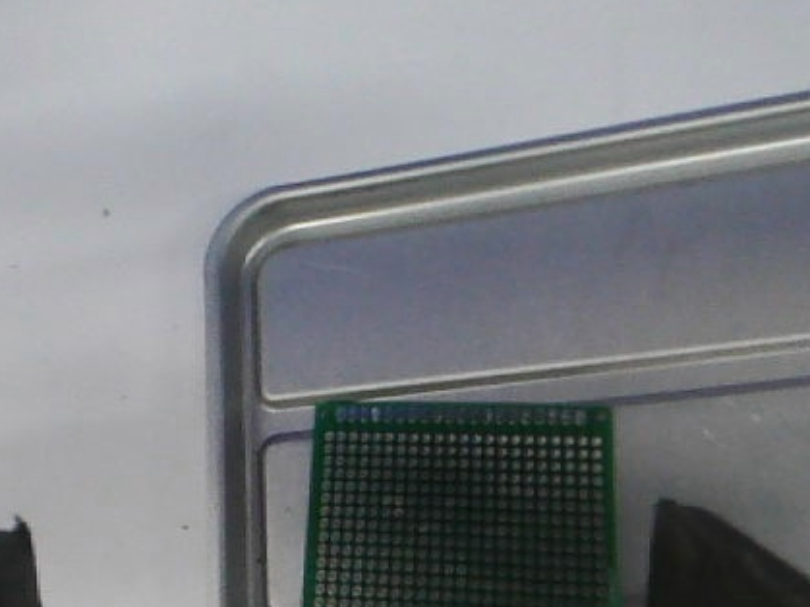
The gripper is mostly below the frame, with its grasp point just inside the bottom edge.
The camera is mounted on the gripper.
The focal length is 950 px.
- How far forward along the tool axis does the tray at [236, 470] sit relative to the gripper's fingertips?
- Close to 8.3 centimeters.
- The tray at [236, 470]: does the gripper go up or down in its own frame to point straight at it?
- Move the gripper down.
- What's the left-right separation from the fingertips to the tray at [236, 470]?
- Roughly 2.3 centimeters left.
